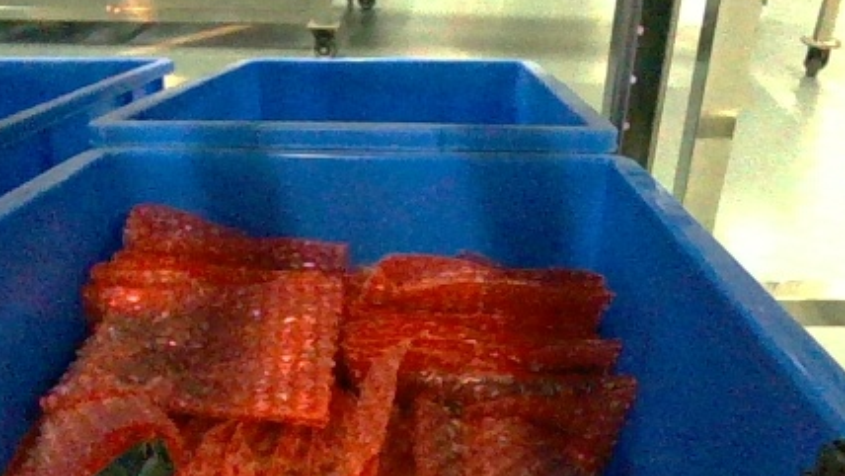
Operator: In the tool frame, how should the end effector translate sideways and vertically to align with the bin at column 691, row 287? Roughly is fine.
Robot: 0.11 m to the right / 0.10 m down
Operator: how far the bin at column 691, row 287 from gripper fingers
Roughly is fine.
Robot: ~0.26 m
